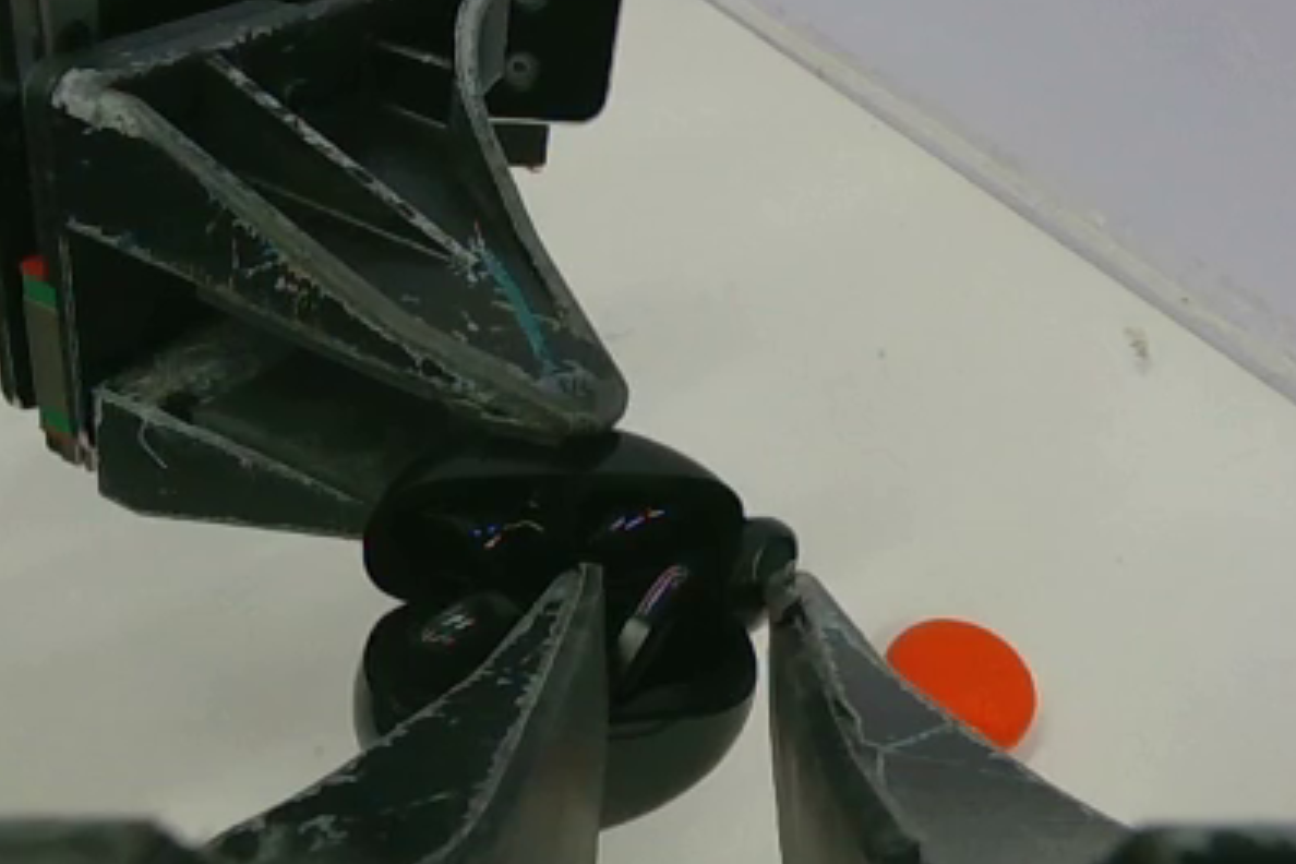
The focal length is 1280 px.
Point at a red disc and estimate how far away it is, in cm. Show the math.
Location: (960, 666)
Edge pixels: (910, 629), (1033, 716)
Size in the image = sqrt((1033 - 910)^2 + (716 - 629)^2) = 151 px
Physical size ≈ 4.6 cm
Distance = focal length * physical size / size in the image = 1280 * 4.6 / 151 = 39.0 cm
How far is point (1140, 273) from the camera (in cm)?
59.8
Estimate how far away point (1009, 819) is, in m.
0.077
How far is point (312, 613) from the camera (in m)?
0.394
